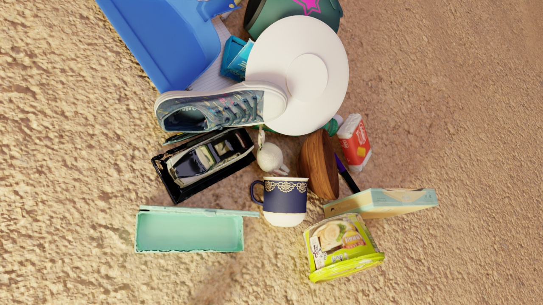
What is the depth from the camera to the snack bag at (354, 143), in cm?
88.4
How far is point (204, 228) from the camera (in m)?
0.589
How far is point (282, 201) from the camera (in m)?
0.690
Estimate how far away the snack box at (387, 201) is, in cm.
81.8
